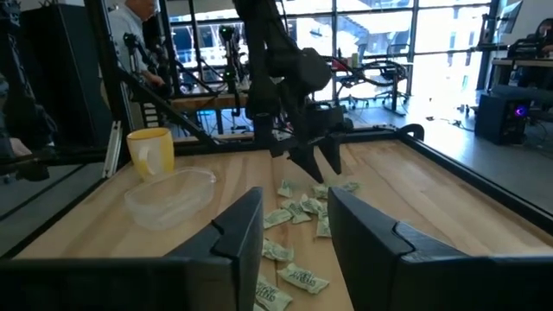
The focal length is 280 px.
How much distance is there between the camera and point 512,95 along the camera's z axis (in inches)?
108.98

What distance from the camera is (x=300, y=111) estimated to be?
20.53 inches

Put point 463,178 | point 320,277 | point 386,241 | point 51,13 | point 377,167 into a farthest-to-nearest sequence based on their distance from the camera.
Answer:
1. point 51,13
2. point 377,167
3. point 463,178
4. point 320,277
5. point 386,241

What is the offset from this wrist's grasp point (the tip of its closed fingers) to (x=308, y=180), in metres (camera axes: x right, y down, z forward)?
(0.057, 0.032, 0.454)

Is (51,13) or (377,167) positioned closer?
(377,167)

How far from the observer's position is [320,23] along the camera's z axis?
4096 mm

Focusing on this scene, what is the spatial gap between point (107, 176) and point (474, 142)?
11.158 ft

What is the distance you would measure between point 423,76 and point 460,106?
0.715 metres

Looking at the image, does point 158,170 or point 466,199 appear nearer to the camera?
point 466,199

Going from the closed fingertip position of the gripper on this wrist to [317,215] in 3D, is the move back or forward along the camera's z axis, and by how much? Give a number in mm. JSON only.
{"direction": "forward", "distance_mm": 332}

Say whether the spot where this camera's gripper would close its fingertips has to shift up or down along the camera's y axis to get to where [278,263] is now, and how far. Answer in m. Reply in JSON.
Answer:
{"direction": "down", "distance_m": 0.115}

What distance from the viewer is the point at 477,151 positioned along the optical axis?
2.705 m

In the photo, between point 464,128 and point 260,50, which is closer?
point 260,50

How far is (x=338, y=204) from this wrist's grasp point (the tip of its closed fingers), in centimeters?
1.6

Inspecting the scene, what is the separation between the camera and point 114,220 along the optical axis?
46.3 centimetres

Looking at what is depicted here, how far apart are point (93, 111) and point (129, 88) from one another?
8.586 ft

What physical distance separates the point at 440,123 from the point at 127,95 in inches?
156.08

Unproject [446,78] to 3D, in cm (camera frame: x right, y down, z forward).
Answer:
(259.9, -115.0, 421.0)

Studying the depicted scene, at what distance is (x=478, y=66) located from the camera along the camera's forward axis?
13.370 feet

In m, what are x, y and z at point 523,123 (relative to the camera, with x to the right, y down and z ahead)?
(2.485, -0.312, 2.776)

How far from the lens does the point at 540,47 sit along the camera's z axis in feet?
9.636

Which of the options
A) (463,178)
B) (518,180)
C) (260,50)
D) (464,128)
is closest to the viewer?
(463,178)

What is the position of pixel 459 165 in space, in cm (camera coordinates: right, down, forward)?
(36.3, 2.1, 54.8)

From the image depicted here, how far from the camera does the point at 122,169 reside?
68.4 centimetres

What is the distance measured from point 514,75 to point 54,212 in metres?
4.295

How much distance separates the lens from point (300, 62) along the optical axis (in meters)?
0.471

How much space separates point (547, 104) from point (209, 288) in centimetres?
371.1
